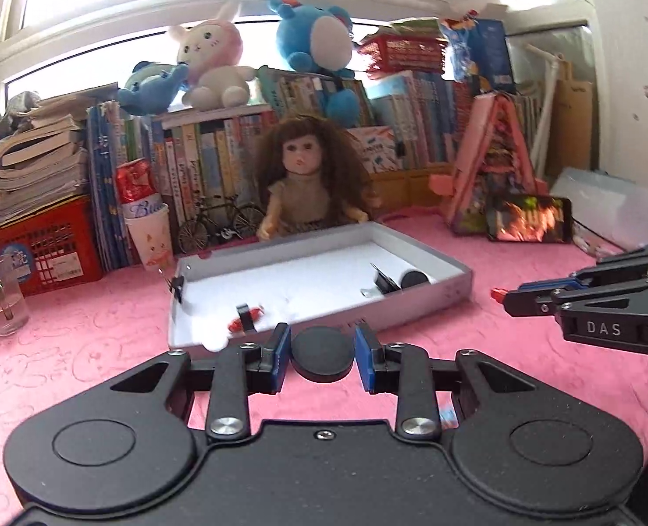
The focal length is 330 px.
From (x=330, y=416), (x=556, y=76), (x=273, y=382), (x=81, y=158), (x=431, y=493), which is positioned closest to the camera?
(x=431, y=493)

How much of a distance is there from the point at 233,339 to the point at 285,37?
2.003 feet

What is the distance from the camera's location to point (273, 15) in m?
0.61

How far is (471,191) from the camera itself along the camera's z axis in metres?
0.50

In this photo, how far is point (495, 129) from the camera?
46.2 cm

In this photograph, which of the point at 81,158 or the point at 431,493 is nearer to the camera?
the point at 431,493

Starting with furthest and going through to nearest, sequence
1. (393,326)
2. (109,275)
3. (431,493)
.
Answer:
(109,275)
(393,326)
(431,493)

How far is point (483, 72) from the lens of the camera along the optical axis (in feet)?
2.21

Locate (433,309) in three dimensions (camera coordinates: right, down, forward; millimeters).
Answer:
(111, 48, 316)

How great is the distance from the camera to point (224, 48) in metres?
0.54

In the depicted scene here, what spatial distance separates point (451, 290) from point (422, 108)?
526 millimetres

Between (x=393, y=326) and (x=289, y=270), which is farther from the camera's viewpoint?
(x=289, y=270)

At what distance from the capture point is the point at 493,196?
483 mm

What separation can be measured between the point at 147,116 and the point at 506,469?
64.0 cm

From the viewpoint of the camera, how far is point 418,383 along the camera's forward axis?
79 mm

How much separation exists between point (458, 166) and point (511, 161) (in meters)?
0.10

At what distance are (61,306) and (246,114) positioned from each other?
1.534 ft

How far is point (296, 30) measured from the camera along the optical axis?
54.3cm

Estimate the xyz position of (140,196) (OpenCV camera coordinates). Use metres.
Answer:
(-0.281, -0.100, 0.438)

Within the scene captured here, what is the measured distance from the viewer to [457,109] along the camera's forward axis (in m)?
0.71

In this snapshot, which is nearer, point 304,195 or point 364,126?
point 304,195

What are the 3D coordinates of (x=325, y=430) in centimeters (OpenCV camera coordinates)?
(0.0, 3.4, 6.1)

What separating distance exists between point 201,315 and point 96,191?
0.34 meters
